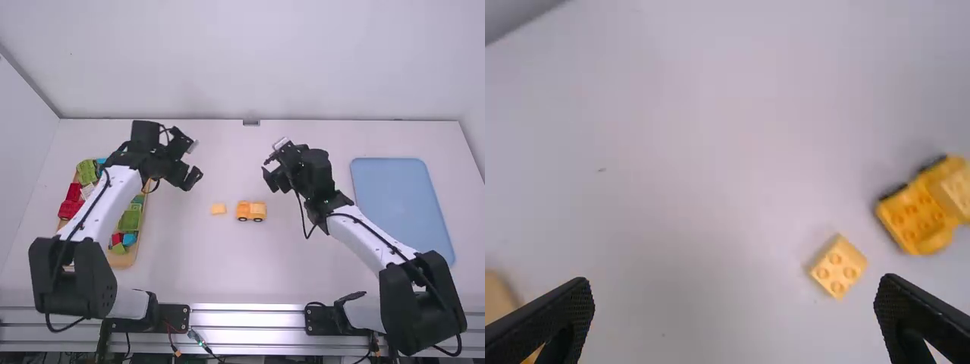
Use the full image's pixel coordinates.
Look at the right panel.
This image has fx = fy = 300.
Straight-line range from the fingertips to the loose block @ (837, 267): 7.1 in.
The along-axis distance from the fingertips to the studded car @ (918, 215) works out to 5.8 in.
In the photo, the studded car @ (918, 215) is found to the right of the gripper.
